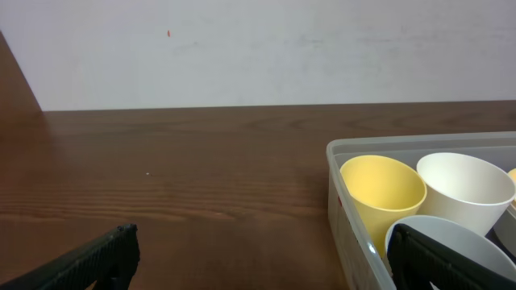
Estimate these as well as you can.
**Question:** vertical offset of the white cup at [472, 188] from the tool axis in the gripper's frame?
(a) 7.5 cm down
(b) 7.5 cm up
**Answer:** a

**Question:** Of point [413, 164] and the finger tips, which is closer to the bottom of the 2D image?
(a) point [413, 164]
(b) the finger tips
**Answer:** b

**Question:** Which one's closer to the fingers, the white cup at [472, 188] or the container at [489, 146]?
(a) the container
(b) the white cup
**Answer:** b

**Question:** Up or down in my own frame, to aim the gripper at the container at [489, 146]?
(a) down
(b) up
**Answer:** a

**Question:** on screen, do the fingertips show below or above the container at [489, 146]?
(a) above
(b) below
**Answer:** b

